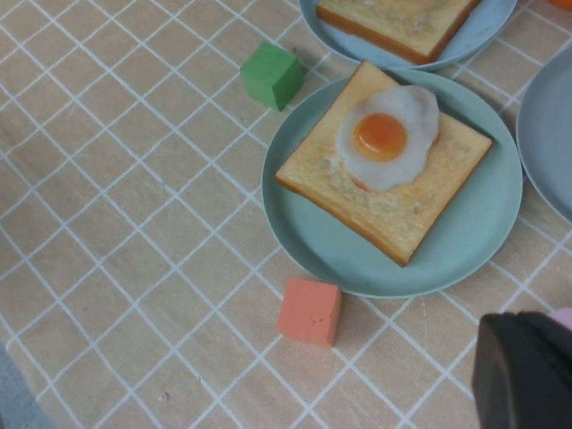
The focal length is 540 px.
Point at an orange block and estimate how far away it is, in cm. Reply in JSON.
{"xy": [308, 317], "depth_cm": 34.8}
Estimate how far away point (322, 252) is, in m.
0.399
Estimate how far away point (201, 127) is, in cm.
46.2
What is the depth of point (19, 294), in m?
0.425
